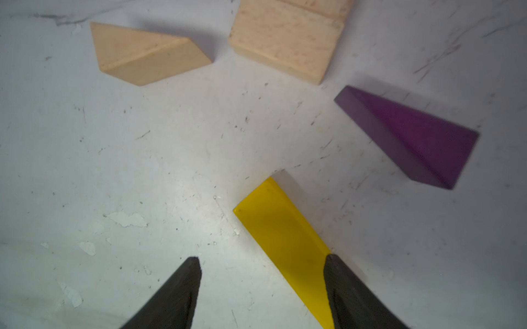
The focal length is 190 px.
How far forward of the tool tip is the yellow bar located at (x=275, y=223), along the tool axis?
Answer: 2.1 cm.
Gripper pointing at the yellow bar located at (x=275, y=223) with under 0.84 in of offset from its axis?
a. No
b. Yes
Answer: b. Yes
